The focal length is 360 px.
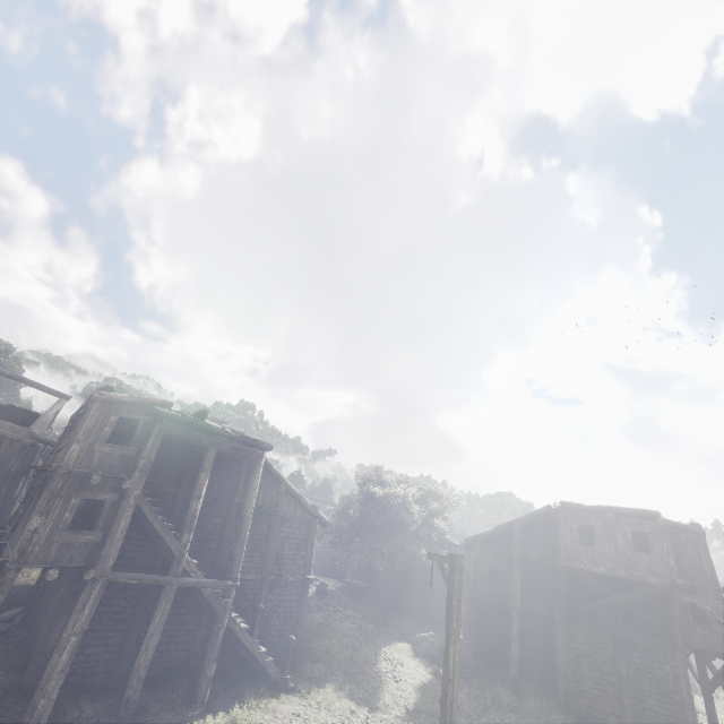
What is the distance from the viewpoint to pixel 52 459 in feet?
49.6

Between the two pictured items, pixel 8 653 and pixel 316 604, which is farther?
pixel 316 604

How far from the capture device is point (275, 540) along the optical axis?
1800cm

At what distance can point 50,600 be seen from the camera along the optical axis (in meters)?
14.0

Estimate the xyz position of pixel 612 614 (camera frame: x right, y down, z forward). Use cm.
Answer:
(1300, 1312, 1878)

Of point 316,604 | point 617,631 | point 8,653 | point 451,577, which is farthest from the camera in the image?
point 316,604

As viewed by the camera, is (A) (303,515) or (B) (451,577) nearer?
(B) (451,577)

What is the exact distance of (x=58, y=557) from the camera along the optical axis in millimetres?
11219

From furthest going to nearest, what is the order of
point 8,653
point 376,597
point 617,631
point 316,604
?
point 376,597 → point 316,604 → point 617,631 → point 8,653

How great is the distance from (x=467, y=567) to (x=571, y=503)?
56.4 feet

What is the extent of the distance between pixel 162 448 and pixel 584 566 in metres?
21.2

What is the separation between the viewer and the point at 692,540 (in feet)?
62.8

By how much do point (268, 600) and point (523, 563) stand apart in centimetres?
1607

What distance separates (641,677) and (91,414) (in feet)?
88.2

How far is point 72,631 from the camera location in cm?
1088

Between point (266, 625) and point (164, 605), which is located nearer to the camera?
point (164, 605)

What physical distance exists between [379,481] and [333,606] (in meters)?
9.83

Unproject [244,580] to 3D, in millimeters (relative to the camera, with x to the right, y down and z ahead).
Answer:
(-5392, 10081, 16672)

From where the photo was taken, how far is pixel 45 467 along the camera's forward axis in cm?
1155

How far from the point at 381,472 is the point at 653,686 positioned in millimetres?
20410

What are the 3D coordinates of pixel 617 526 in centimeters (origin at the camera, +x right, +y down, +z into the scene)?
(1320, 852, 1873)

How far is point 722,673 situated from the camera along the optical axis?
1748cm

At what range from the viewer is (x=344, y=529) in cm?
2934
